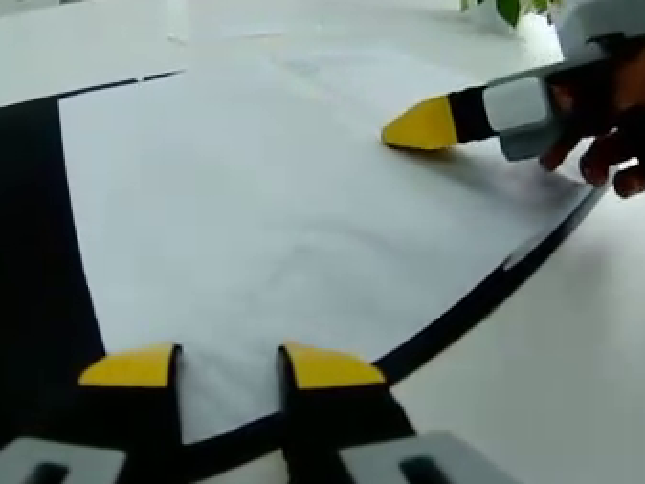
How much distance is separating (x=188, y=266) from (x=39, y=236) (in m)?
0.08

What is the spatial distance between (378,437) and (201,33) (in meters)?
0.51

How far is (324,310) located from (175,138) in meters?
0.15

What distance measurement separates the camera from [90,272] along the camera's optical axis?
0.14 m

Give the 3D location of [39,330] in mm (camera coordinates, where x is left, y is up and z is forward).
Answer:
(99, -37, 118)

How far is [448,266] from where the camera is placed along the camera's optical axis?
166 mm

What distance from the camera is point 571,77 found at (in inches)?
6.01

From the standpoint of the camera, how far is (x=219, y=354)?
0.13 m

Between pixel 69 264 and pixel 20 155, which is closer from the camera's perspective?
pixel 69 264

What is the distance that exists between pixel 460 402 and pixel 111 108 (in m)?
0.28

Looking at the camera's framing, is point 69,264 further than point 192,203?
No

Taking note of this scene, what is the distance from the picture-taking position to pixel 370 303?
150 mm

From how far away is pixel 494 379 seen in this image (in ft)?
0.44

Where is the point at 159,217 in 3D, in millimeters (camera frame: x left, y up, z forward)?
(73, 10, 172)

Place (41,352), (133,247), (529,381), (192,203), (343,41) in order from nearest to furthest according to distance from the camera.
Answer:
(41,352) → (529,381) → (133,247) → (192,203) → (343,41)

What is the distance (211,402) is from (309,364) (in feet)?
0.11

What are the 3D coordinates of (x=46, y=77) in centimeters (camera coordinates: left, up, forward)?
(26.8, 15.6, 30.3)

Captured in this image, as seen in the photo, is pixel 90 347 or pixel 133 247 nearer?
pixel 90 347

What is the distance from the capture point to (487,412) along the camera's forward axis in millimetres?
125

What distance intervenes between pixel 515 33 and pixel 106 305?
0.99m

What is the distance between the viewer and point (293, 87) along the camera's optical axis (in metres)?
0.29

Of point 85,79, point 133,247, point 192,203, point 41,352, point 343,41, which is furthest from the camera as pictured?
point 343,41

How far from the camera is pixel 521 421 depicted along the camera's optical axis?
4.79 inches
